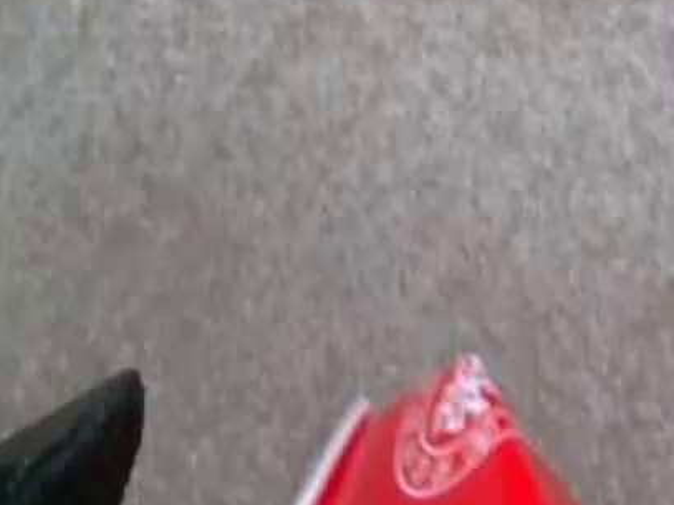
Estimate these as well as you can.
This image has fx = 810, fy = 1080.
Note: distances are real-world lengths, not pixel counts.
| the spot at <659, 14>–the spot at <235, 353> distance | 0.165 m. |
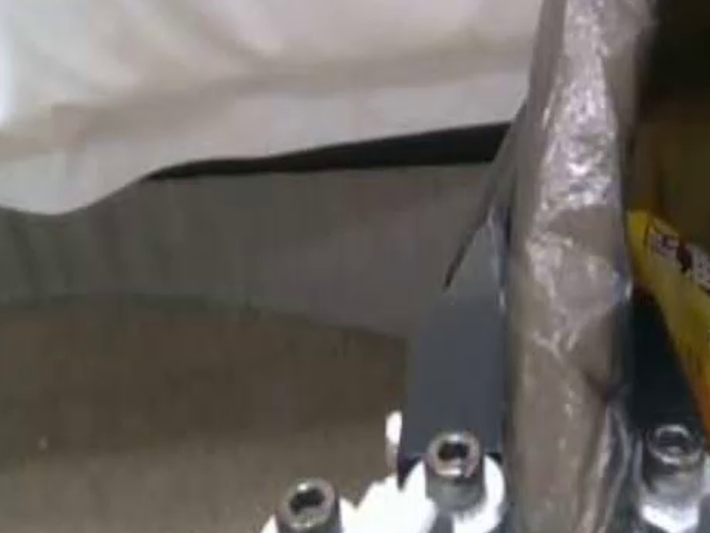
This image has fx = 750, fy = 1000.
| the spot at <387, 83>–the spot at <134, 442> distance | 0.359 m. |
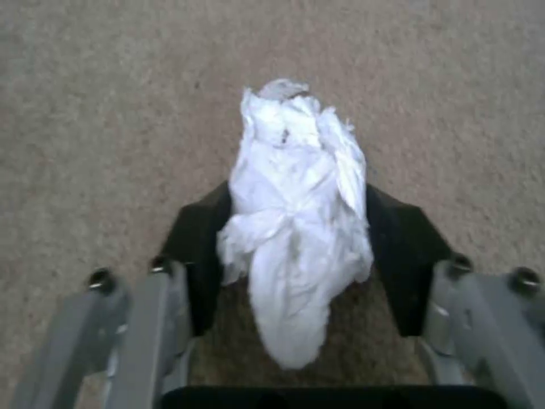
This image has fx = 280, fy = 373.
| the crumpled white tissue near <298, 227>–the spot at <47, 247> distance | 0.110 m. |
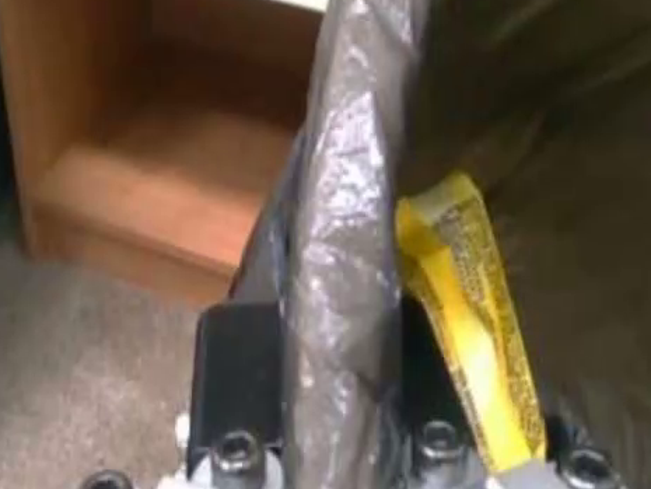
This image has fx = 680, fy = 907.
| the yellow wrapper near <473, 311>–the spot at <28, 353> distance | 0.554 m. |
